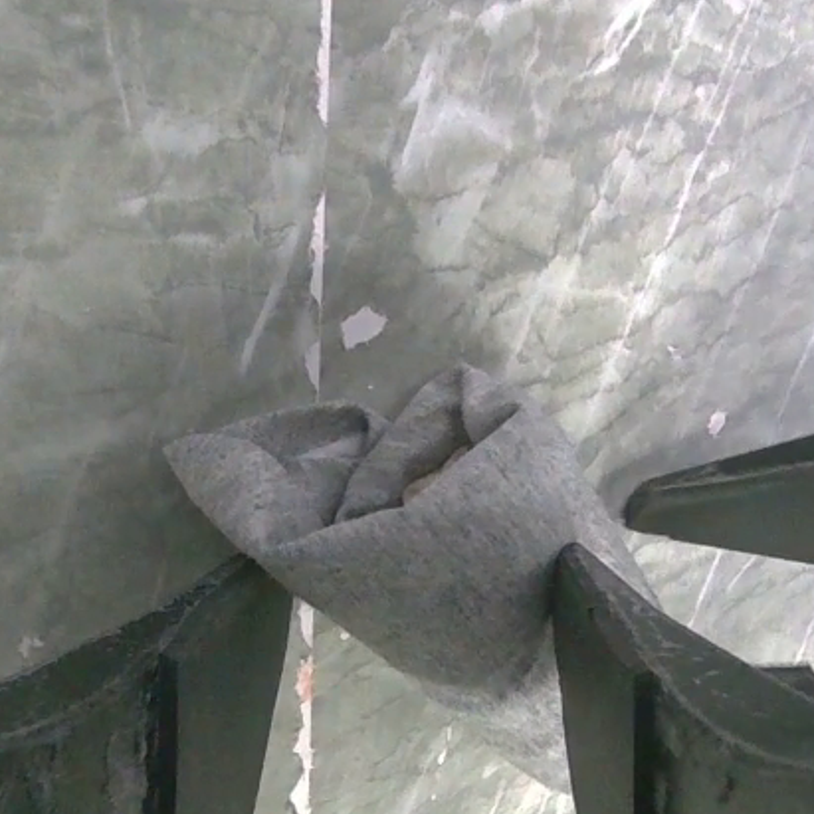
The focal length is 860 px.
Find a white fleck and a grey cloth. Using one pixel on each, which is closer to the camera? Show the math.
White fleck: pixel (361, 327), depth ~ 14.8 cm
Grey cloth: pixel (407, 517), depth ~ 12.6 cm
Compare the depths: 12.6 < 14.8
Answer: grey cloth
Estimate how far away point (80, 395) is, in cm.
12.3
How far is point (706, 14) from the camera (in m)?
0.172
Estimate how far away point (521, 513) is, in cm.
13.7
